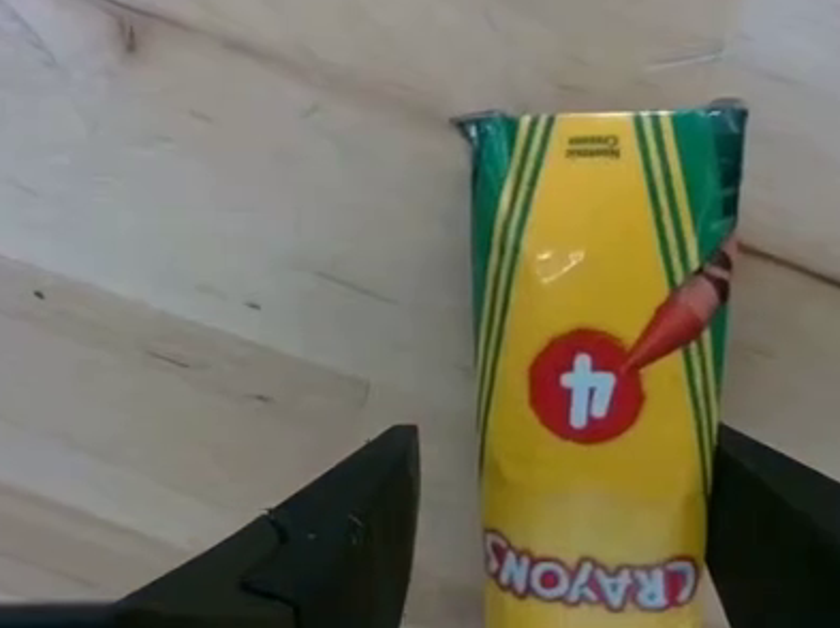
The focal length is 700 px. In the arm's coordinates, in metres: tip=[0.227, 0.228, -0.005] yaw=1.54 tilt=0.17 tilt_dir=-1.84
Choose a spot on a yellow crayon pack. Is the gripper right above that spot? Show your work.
Yellow crayon pack: at (603, 186)
Going straight down, the gripper lands at: (571, 460)
Gap right in the picture ≈ 0.003 m
Gap up in the picture ≈ 0.043 m
Picture right, in the arm's axes = (cos(yaw), sin(yaw)) = (cos(1.54), sin(1.54)) = (0.031, 1.000)
Picture up, in the arm's axes = (-sin(yaw), cos(yaw)) = (-1.000, 0.031)
Move = gap right × picture right + gap up × picture up = 0.003 × (0.031, 1.000) + 0.043 × (-1.000, 0.031) = (-0.043, 0.004) m
New position = tip + move = (0.227, 0.228) + (-0.043, 0.004) = (0.184, 0.232) m
Distance to move = √((-0.043)² + 0.004²) = 0.043 m
Lined up (within 0.02 m)? 0.043 ≥ 0.02, so no
